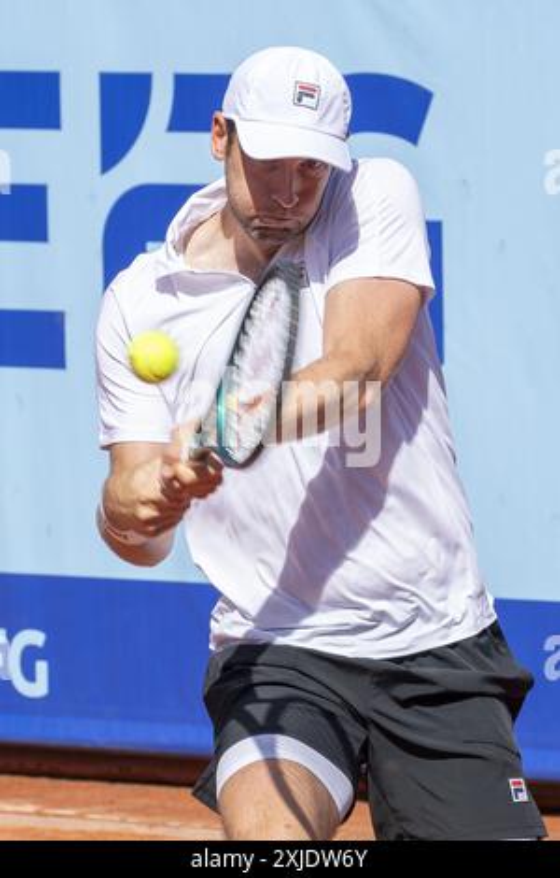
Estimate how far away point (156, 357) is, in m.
6.770
